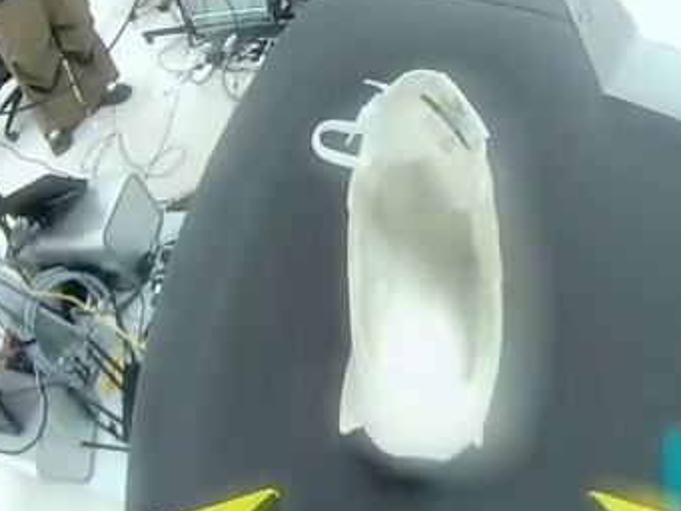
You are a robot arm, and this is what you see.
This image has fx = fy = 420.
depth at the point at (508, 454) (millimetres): 234
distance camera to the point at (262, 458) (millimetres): 250
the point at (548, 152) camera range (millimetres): 358
